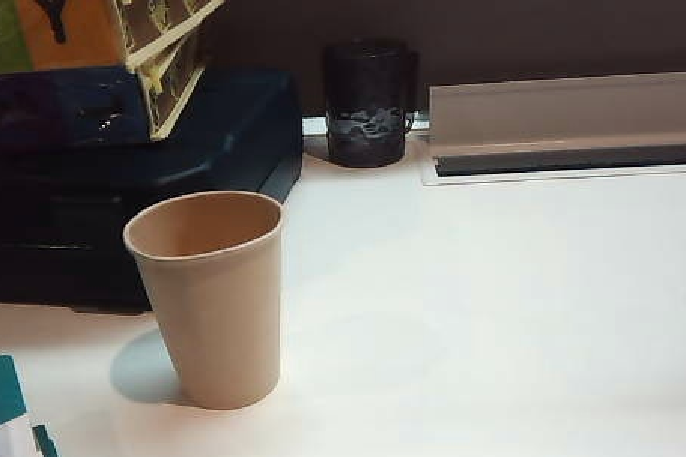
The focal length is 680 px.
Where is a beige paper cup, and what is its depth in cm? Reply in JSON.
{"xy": [211, 298], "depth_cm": 30.6}
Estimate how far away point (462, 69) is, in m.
0.66
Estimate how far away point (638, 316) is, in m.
0.40
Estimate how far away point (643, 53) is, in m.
0.65
